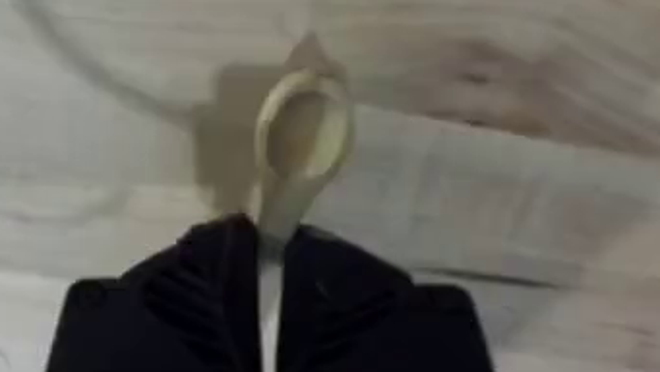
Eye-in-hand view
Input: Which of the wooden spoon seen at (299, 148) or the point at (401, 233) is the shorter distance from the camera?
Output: The wooden spoon seen at (299, 148).
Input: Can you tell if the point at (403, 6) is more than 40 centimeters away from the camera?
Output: No.
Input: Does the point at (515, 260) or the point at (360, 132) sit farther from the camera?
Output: The point at (515, 260).
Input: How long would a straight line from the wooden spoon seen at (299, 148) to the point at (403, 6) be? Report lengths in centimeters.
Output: 4.9 centimeters.
